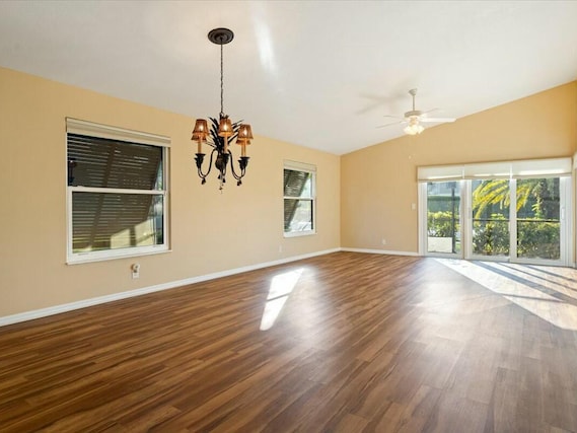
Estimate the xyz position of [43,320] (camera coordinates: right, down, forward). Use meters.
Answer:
(-2.54, 1.08, 3.63)

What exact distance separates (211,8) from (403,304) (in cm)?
361

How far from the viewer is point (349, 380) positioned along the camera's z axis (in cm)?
221

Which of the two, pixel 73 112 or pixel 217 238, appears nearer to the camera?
pixel 73 112

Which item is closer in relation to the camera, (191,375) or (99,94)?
(191,375)

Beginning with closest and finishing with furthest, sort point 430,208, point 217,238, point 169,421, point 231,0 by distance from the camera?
point 169,421 < point 231,0 < point 217,238 < point 430,208

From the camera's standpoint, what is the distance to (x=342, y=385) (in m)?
2.15

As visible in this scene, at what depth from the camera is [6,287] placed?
3523mm

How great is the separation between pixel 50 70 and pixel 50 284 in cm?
228

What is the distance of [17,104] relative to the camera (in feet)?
11.8

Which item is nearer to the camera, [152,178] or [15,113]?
[15,113]

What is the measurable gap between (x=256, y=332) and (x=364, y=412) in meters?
1.49

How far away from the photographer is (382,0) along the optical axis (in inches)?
123

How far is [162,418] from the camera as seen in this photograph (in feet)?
6.13

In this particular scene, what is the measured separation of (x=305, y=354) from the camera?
264 centimetres

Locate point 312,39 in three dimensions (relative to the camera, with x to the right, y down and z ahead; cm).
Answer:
(26, -189, 361)

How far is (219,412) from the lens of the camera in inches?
75.3

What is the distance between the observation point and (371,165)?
855cm

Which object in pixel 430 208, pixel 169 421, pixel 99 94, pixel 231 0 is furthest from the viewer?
pixel 430 208

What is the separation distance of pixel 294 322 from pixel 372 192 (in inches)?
229

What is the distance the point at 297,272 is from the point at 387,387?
4.01 m

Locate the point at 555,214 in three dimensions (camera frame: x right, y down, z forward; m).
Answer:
(5.23, -0.04, 6.43)

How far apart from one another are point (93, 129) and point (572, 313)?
5.80 m
